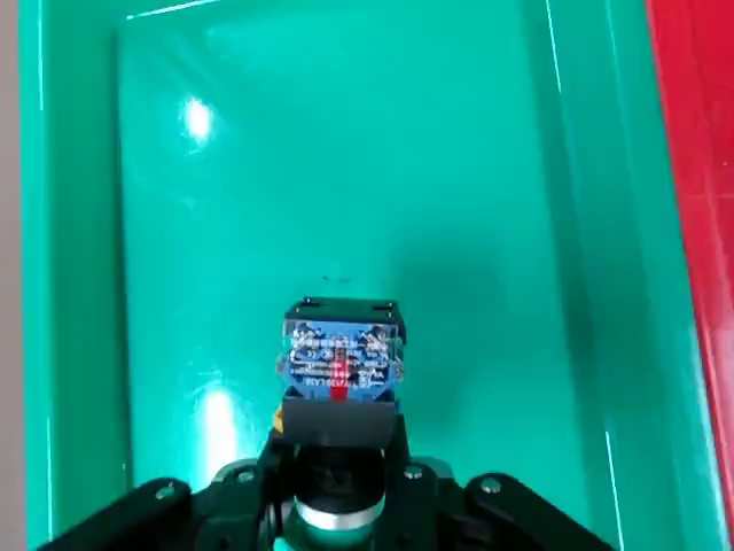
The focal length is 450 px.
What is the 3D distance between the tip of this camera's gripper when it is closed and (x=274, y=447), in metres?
0.034

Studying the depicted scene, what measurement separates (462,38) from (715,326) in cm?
15.7

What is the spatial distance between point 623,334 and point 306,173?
0.489ft

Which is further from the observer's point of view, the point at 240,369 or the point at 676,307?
the point at 240,369

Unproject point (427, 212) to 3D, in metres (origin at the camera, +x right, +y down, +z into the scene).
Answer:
(0.026, -0.029, 0.197)

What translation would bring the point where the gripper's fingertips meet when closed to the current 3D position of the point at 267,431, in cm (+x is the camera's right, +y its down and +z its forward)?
(-3.7, 1.4, 4.3)

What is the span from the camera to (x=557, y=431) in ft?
0.594

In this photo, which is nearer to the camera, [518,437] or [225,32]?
[518,437]

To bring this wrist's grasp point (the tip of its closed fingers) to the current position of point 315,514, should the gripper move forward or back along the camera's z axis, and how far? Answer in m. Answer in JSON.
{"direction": "back", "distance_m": 0.041}

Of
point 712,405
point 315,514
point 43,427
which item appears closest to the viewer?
point 315,514

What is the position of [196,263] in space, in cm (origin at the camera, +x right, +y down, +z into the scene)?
(-8.1, -0.7, 21.0)

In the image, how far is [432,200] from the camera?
0.197 meters

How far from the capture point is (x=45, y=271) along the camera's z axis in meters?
0.187

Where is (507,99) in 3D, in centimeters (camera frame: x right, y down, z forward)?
(6.2, -7.9, 19.6)

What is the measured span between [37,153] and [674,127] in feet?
0.873

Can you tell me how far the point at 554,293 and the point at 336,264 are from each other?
0.094 m

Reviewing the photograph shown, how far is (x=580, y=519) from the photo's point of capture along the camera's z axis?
177 millimetres

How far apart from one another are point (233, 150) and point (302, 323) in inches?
4.96

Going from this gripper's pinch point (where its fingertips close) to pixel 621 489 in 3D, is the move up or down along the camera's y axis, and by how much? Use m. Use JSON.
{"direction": "down", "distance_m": 0.028}

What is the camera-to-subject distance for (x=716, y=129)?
182 millimetres

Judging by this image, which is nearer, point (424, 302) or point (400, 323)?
point (400, 323)

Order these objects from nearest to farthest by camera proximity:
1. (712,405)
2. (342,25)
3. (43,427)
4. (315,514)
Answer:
1. (315,514)
2. (712,405)
3. (43,427)
4. (342,25)

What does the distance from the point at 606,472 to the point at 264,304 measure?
0.160m

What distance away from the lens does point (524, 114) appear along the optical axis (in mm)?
194

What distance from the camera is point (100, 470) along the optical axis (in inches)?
7.76

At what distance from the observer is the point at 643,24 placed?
163 mm

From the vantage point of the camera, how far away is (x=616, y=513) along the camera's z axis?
174mm
